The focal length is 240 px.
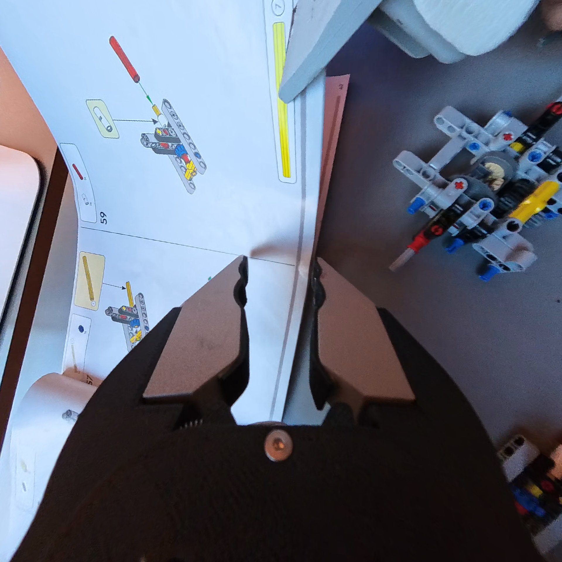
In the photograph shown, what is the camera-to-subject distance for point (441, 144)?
0.486 ft

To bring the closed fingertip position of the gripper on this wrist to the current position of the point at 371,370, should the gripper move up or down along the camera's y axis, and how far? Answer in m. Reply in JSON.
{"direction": "down", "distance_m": 0.041}

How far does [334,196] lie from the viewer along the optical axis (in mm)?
162

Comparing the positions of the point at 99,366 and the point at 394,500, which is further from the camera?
the point at 99,366

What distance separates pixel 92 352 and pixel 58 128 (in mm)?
164

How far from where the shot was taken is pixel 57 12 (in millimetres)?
109

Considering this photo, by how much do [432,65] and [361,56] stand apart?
0.045 m

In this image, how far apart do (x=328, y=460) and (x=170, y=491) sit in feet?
0.100

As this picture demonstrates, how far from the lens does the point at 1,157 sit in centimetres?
22.5

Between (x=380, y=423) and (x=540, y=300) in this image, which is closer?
(x=380, y=423)

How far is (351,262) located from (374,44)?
14.7 cm

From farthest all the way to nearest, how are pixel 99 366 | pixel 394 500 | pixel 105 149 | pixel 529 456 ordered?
pixel 99 366 > pixel 105 149 > pixel 529 456 > pixel 394 500

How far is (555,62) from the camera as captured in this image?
0.447 feet

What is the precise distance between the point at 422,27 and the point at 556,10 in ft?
0.242

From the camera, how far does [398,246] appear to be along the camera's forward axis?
15.2 cm

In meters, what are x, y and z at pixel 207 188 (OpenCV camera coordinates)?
(-0.047, -0.059, 0.150)

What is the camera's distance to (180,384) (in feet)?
0.215

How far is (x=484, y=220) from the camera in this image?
12.7cm

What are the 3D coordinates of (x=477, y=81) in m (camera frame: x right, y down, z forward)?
(0.121, -0.122, 0.145)

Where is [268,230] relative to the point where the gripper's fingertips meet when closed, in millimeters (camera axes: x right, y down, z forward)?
(-8, -18, 2)

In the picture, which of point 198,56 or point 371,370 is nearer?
point 371,370

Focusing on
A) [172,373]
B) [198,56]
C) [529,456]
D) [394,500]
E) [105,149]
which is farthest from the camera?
[105,149]

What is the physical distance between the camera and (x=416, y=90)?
152 millimetres

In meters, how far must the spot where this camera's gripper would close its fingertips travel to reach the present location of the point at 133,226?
0.125

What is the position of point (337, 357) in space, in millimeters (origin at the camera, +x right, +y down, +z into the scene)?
(18, 24, 73)

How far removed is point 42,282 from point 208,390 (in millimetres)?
249

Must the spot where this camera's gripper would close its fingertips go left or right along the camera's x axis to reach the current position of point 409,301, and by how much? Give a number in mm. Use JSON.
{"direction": "right", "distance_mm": 82}
